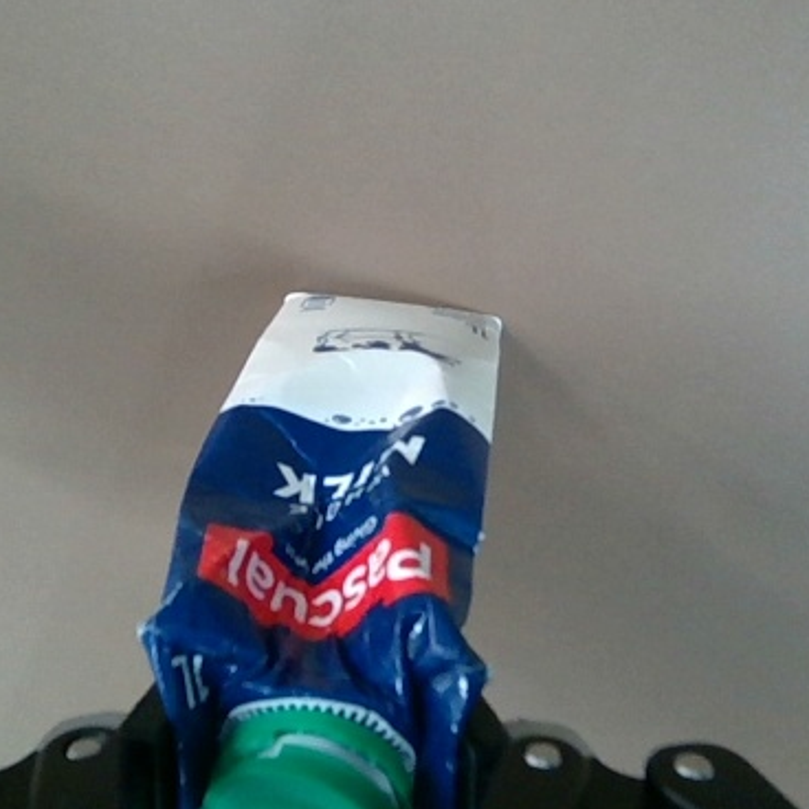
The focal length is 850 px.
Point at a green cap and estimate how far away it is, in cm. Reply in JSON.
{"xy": [306, 803], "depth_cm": 11.7}
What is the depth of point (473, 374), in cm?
22.5
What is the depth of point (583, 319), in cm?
28.7
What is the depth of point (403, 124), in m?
0.272
